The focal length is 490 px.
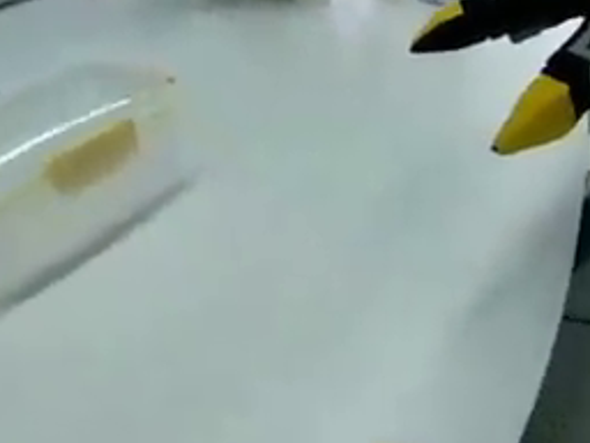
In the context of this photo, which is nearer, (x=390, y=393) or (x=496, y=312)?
(x=390, y=393)

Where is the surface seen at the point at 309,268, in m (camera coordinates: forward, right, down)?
(0.277, 0.009, 0.026)

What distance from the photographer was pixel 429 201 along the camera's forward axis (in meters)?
0.34

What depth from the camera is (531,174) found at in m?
0.38

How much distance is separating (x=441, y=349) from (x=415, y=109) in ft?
0.92

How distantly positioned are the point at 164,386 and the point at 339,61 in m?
0.45

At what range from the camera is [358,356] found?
0.23 meters

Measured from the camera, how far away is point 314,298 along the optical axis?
25.9cm

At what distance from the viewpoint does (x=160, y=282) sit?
0.853 feet

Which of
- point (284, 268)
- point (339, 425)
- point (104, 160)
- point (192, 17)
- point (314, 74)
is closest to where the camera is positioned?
point (339, 425)

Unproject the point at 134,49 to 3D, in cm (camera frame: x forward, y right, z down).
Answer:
(59.5, -20.1, -23.0)

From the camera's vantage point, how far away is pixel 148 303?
247 mm

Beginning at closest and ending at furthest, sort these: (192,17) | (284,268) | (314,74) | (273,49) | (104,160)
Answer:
(104,160)
(284,268)
(314,74)
(273,49)
(192,17)

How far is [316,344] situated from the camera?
23.5 centimetres

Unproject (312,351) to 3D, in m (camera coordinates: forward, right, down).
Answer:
(0.231, 0.010, 0.062)

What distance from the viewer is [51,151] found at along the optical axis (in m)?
0.23

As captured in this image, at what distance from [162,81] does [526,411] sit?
284 mm

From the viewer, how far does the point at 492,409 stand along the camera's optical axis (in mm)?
209

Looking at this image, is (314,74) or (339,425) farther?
(314,74)

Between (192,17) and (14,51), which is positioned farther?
(192,17)

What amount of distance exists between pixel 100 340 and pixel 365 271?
0.492 feet

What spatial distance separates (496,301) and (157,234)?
0.687 ft

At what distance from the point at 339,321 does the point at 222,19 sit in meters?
0.60
